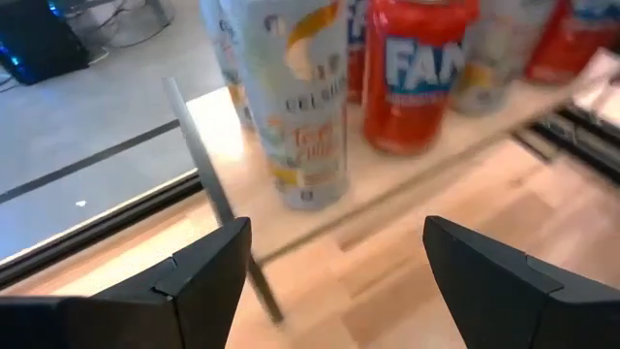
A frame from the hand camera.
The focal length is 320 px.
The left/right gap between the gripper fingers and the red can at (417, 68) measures 52 millimeters to the right.
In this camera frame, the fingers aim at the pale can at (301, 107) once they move up.
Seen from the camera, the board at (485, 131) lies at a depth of 268 millimeters.
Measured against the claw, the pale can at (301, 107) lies left.
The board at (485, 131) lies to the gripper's right.
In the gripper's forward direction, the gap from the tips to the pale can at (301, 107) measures 60 millimeters.
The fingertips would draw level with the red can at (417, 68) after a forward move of 100 millimeters.
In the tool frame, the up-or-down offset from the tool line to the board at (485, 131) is 1 millimeter up.
